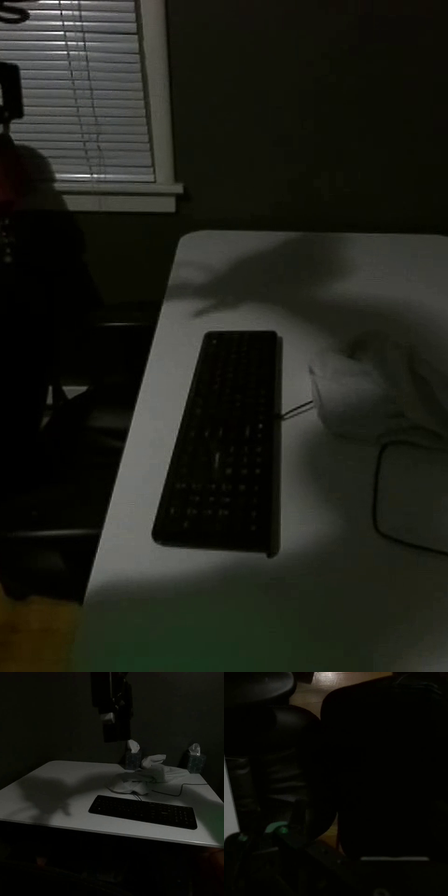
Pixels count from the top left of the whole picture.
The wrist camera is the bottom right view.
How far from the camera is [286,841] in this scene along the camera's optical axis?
10.6cm

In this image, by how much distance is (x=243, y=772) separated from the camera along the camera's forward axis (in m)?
0.775

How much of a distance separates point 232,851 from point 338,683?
1.280 m

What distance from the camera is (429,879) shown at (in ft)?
0.290

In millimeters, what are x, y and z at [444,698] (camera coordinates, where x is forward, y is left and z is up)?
(340, -155, 124)

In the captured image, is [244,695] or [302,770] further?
[302,770]

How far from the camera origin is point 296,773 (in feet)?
2.672

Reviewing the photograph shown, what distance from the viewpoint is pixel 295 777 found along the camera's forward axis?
0.817 m

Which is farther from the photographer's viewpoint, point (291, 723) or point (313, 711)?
point (313, 711)

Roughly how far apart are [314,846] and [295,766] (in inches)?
28.75

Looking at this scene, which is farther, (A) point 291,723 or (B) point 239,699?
(A) point 291,723

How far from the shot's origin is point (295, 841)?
4.10 inches

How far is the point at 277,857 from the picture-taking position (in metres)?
0.113

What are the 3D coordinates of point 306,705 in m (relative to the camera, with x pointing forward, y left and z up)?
(1.245, 0.163, 0.429)

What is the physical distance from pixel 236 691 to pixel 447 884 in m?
0.567

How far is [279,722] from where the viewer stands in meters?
0.735
